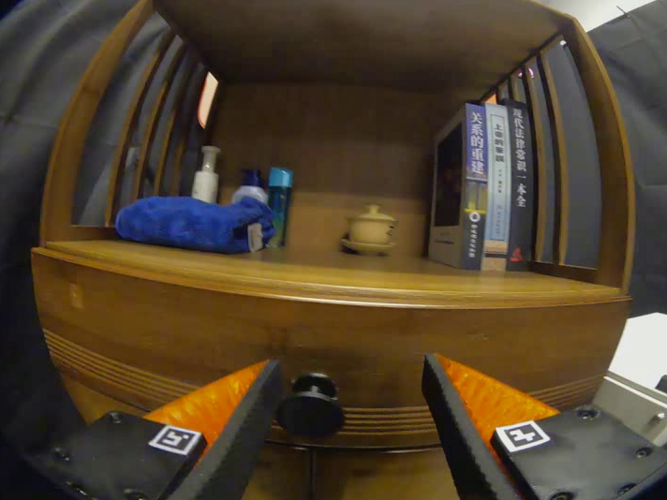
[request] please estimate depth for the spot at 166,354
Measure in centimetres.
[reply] 20.4 centimetres
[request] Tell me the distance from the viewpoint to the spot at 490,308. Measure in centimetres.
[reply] 19.3 centimetres
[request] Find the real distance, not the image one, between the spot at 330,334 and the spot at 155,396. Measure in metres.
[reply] 0.172 metres
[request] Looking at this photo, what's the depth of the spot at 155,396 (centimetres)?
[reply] 20.3 centimetres
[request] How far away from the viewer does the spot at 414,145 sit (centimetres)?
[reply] 58.6 centimetres
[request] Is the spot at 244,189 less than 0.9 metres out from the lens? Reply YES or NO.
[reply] YES
